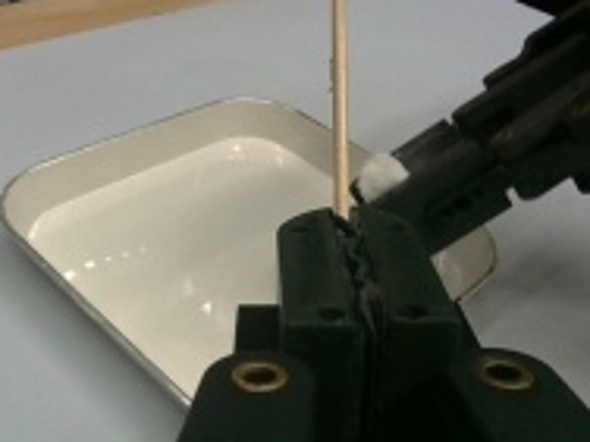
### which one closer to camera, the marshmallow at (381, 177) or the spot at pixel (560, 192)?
marshmallow at (381, 177)

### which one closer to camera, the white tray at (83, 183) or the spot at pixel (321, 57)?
white tray at (83, 183)

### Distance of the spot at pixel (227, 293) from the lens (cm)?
25

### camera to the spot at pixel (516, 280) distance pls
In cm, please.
29

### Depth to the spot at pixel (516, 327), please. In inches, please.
10

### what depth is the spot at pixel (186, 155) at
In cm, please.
31

